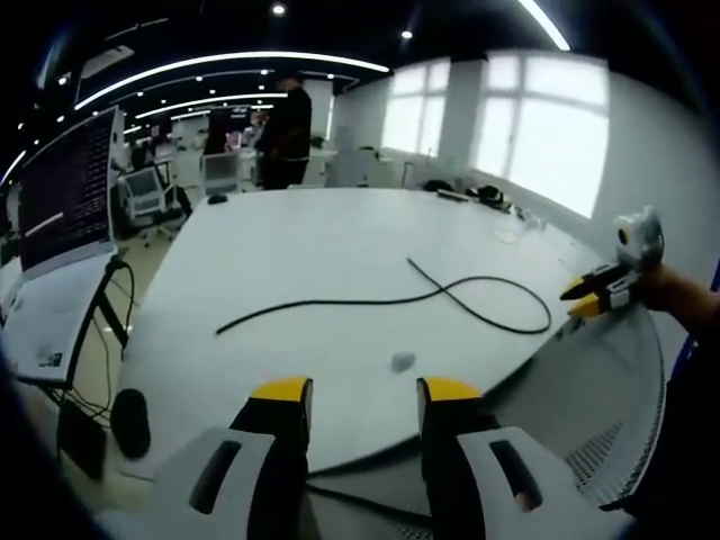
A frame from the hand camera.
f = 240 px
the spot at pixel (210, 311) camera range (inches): 14.3
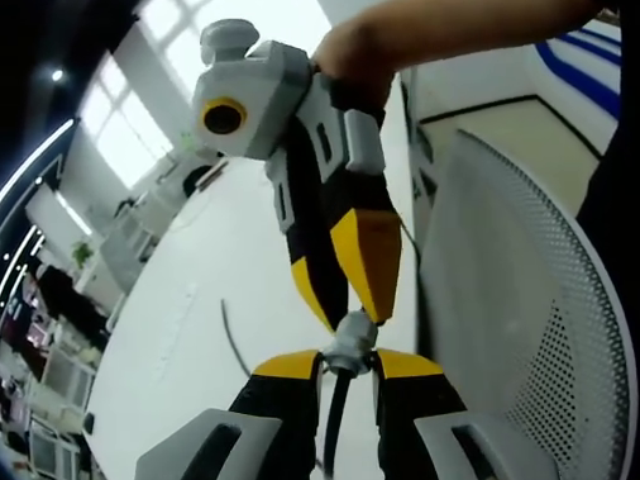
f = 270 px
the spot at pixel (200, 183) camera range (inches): 53.3
